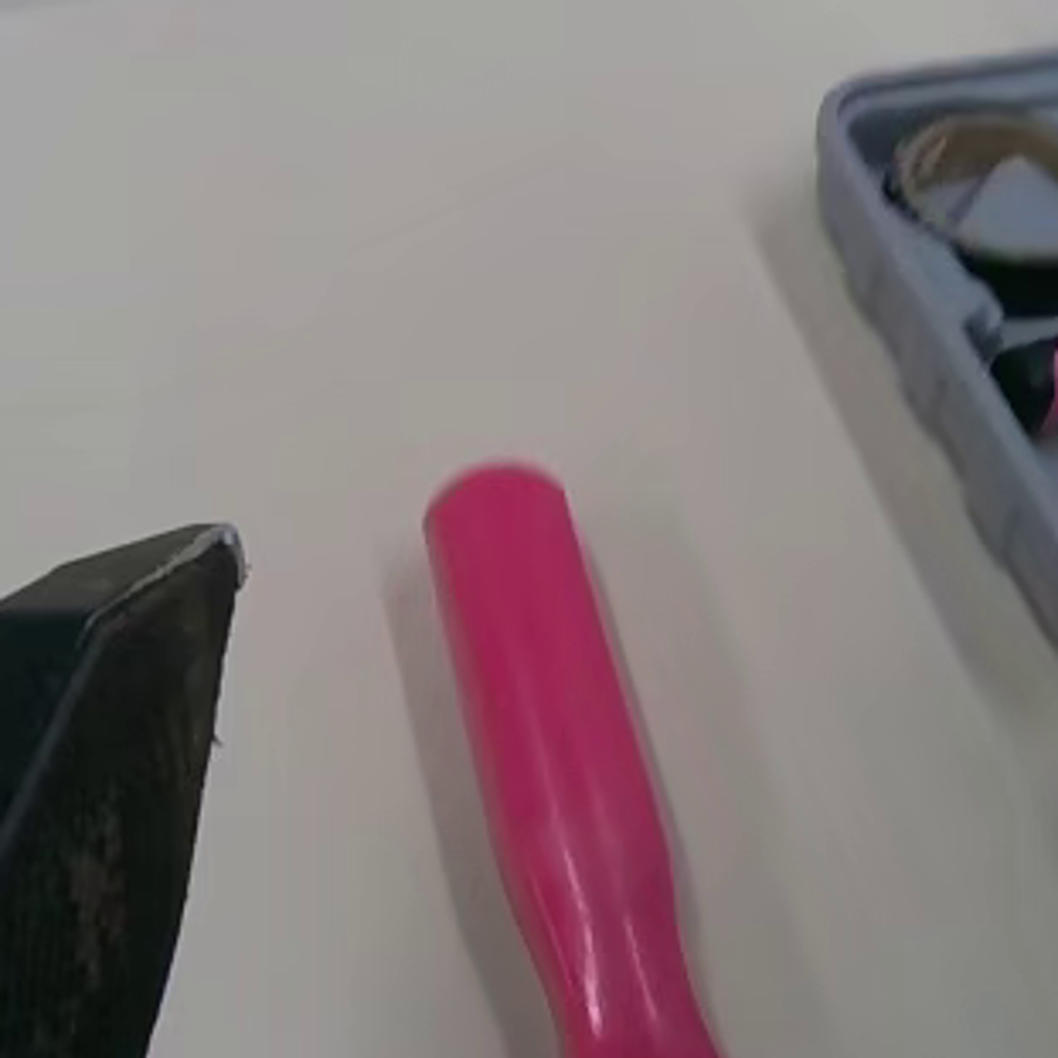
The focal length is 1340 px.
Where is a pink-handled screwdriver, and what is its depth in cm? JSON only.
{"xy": [566, 811], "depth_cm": 15.4}
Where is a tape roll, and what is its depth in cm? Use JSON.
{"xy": [1008, 192], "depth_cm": 23.3}
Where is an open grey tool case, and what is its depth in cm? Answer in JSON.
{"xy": [927, 352], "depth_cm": 20.6}
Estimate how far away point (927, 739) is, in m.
0.177
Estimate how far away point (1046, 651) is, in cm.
18.7
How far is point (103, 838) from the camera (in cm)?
7.2
